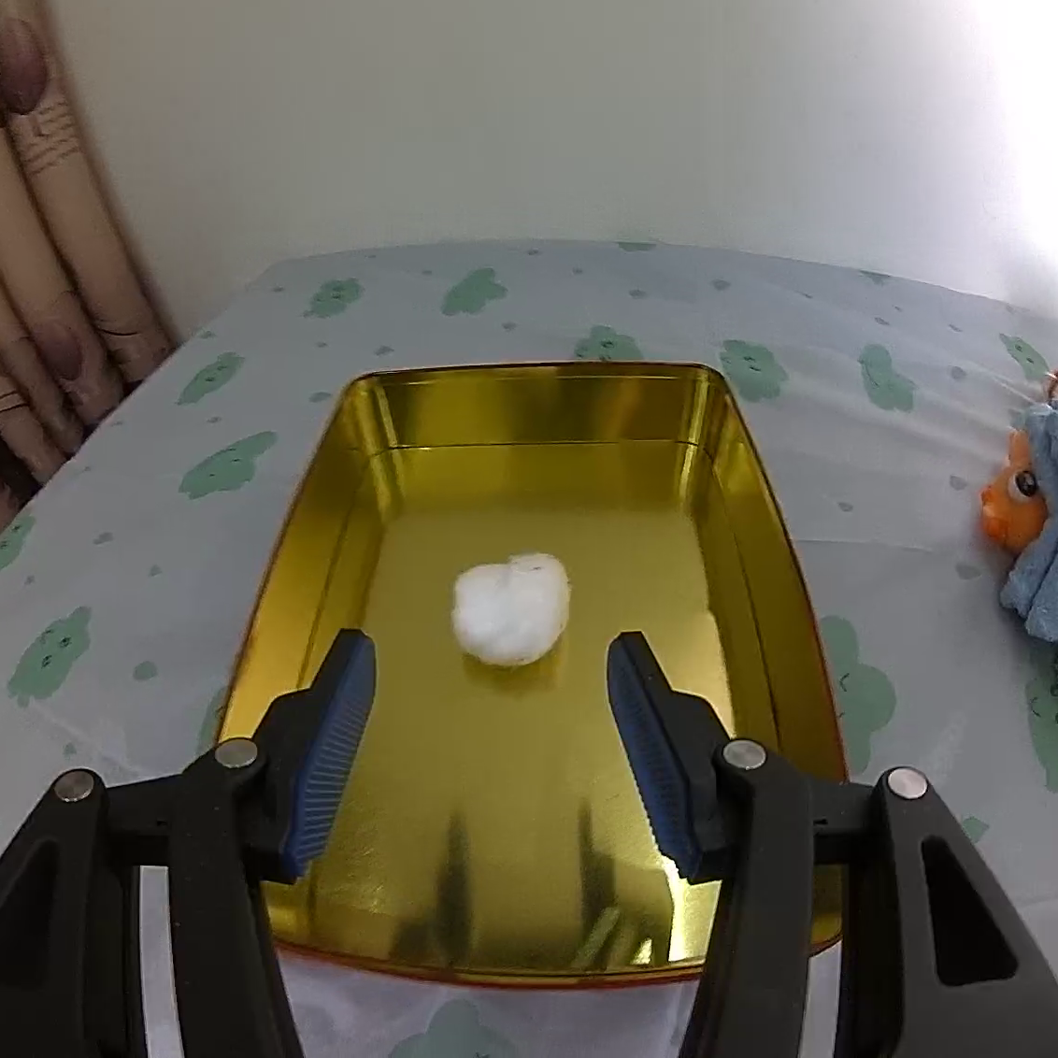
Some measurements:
estimated width of the white cotton ball at (511, 610):
4.2 cm
the gold tin tray at (313, 554) z-depth:
22.0 cm
camera proximity the white cotton ball at (511, 610) vs the bench at (593, 293):
the white cotton ball
